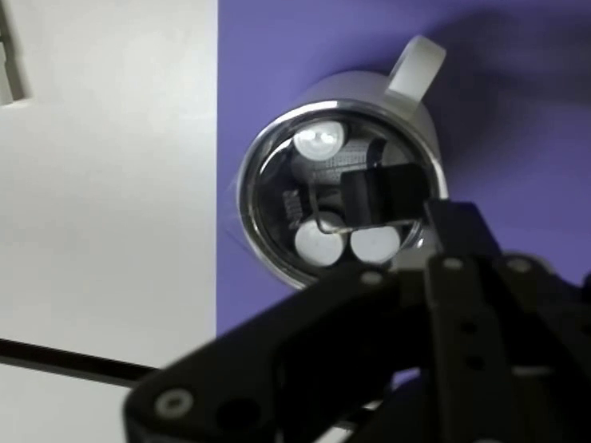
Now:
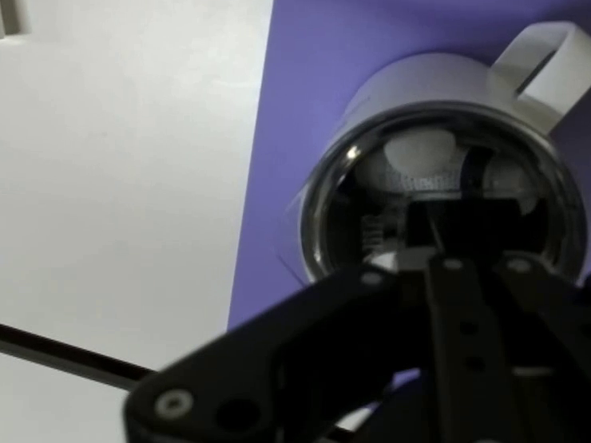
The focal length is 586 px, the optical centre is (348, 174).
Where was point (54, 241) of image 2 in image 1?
[67, 265]
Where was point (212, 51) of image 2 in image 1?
[175, 92]
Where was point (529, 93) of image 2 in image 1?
[391, 88]
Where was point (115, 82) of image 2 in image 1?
[103, 127]
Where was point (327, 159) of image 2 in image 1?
[251, 153]
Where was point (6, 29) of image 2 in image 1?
[14, 96]
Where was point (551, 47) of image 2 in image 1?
[407, 53]
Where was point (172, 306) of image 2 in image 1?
[169, 309]
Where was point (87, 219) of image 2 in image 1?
[92, 243]
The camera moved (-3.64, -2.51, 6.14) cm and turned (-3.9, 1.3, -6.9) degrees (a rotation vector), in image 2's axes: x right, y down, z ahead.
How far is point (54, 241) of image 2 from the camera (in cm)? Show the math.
Match in image 1: (67, 265)
Lens distortion: small
With the camera's turn undone = (67, 265) rotated by (3.9, -1.3, 6.9) degrees = (46, 190)
Disparity in y = 190 - 241 = -51 px
Pixels from centre = 190 - 174 = 16 px
Depth = (focal length * move down - pixels from centre * move ahead) / disparity = (586 * (-2.51) - 16 * 6.14) / (-51) = (-1470.86 - 98.24) / (-51) = -1569.1 / (-51) = 30.8 cm
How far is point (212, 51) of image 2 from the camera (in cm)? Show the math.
Match in image 1: (175, 92)
Lens distortion: small
With the camera's turn undone = (175, 92) rotated by (3.9, -1.3, 6.9) degrees = (172, 29)
Disparity in x = 172 - 212 = -40 px
Pixels from centre = 172 - 348 = -176 px
Depth = (focal length * move right - pixels from centre * move ahead) / disparity = (586 * (-3.64) - (-176) * 6.14) / (-40) = (-2133.04 - (-1080.64)) / (-40) = -1052.4 / (-40) = 26.3 cm
